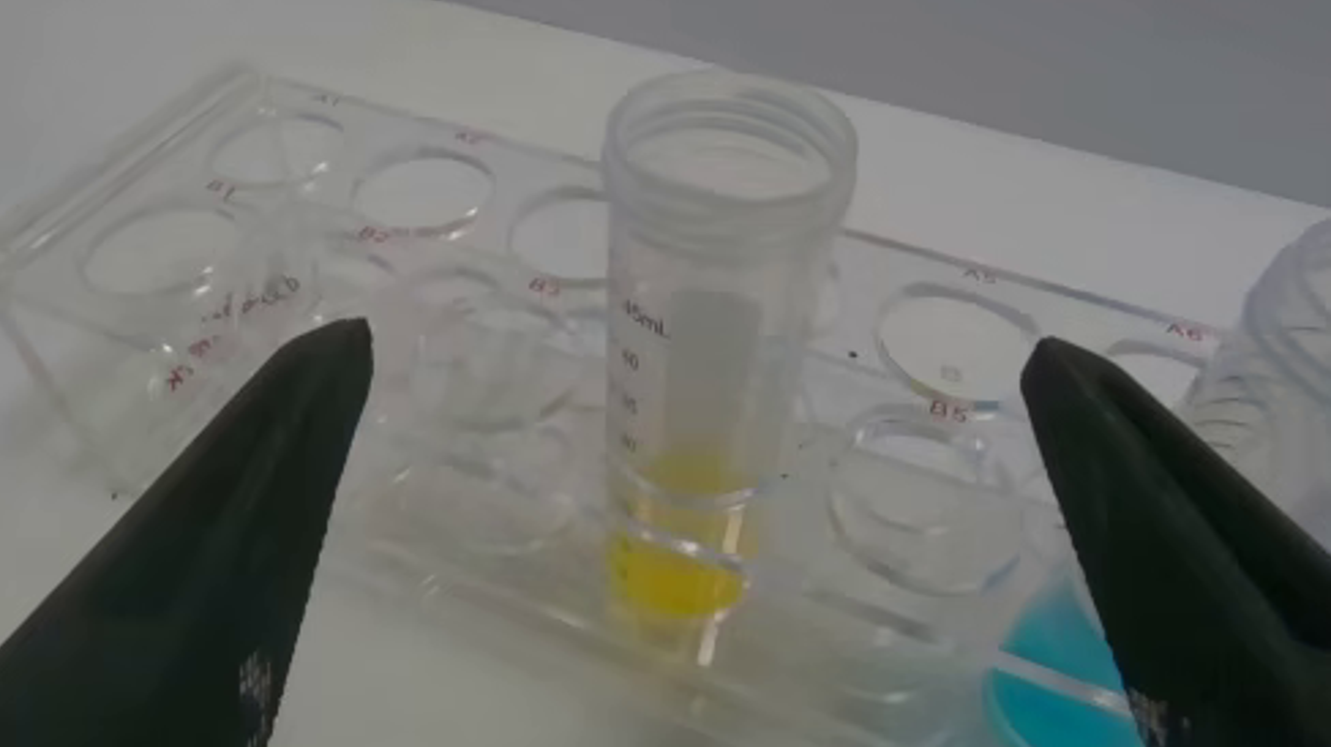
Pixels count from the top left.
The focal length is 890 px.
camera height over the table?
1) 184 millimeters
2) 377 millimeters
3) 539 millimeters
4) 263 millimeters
1)
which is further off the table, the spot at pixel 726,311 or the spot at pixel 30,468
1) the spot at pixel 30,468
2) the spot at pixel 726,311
2)
